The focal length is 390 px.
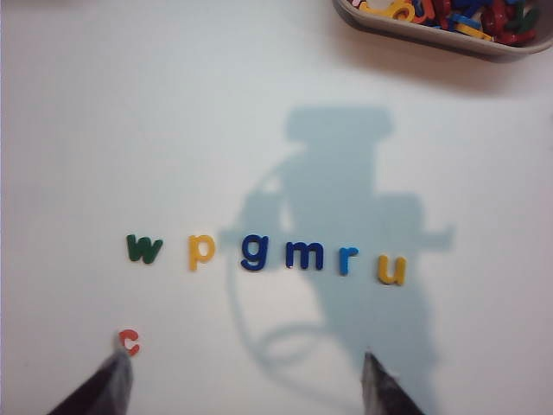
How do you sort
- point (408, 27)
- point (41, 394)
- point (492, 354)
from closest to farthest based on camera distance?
1. point (408, 27)
2. point (492, 354)
3. point (41, 394)

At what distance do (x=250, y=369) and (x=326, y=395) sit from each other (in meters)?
0.071

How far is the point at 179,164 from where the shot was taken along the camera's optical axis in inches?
14.38

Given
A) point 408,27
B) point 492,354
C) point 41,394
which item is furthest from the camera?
point 41,394

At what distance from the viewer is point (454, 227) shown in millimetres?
342

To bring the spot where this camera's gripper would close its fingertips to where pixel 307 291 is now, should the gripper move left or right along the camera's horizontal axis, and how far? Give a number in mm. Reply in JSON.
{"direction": "right", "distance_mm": 32}

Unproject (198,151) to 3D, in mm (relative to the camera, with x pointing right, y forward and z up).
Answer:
(-77, 364, 51)

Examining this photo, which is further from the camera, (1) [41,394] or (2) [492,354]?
(1) [41,394]

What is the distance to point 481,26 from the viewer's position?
338 millimetres

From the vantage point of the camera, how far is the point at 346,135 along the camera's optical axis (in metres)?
0.352

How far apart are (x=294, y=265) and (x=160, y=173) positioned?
0.151 metres

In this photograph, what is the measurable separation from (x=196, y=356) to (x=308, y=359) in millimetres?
102

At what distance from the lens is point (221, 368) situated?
356mm

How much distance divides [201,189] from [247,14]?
0.545 feet

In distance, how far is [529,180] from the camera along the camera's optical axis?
1.108 feet

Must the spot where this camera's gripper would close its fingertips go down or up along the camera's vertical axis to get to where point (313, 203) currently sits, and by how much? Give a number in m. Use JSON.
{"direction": "up", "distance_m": 0.040}

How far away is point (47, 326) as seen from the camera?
1.223ft

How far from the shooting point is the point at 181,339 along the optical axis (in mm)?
361

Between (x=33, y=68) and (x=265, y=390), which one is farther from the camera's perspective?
(x=33, y=68)

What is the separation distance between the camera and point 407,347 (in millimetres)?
343

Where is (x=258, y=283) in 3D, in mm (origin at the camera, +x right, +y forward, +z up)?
(-21, 356, -70)

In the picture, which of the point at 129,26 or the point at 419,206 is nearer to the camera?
the point at 419,206

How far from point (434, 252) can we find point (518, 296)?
7.8 centimetres

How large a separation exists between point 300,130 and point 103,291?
237 mm

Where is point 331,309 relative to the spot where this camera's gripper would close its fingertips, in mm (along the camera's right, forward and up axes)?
(53, 254, -55)

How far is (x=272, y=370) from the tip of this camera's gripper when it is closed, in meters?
0.279

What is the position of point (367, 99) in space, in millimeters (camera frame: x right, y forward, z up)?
(77, 351, 95)
